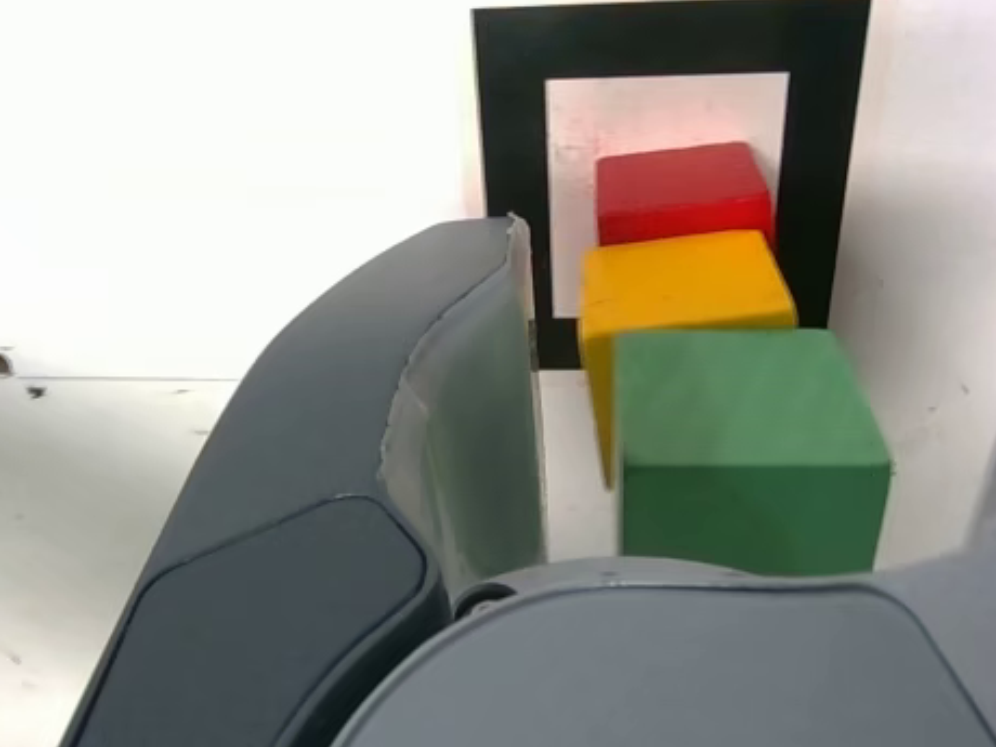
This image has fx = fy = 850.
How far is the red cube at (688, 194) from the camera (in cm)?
19.7
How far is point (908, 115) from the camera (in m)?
0.21
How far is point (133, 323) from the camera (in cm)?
26.1
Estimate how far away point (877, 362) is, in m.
0.25
